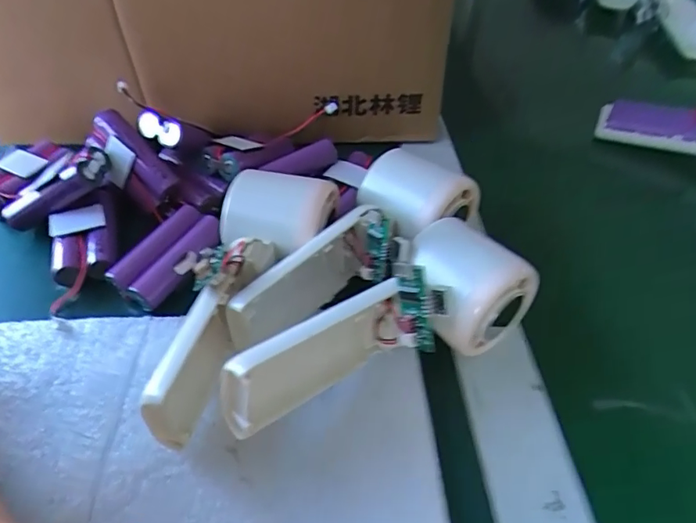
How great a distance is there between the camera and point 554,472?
0.792 feet

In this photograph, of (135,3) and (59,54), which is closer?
(59,54)

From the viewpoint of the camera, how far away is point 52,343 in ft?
0.890

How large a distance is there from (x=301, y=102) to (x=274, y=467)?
1.162ft

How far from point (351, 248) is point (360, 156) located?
10.4 centimetres

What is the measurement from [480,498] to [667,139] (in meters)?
0.335

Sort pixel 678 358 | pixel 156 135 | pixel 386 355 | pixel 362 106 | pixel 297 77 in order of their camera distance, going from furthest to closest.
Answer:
pixel 678 358 > pixel 297 77 > pixel 362 106 > pixel 156 135 > pixel 386 355

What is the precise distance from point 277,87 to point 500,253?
1.012 feet

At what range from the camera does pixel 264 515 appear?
217 mm

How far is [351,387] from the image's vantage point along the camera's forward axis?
249 millimetres

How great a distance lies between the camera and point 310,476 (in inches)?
8.94

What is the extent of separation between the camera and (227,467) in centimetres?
23.1

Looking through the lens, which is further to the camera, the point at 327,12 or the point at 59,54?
the point at 59,54

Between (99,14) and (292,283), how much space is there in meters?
0.216

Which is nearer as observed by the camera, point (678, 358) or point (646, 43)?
point (678, 358)

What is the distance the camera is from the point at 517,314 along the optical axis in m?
0.281

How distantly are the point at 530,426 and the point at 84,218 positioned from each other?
0.915ft

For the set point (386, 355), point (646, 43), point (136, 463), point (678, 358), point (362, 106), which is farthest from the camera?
point (646, 43)

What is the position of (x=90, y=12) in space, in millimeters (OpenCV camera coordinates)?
(-159, -153, 322)

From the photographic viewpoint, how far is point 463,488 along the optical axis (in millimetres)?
232

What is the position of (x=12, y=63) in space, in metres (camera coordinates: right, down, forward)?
(-0.222, -0.131, 0.346)

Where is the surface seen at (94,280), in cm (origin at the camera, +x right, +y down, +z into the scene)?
(-14.8, 1.1, 30.6)

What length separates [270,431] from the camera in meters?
0.239
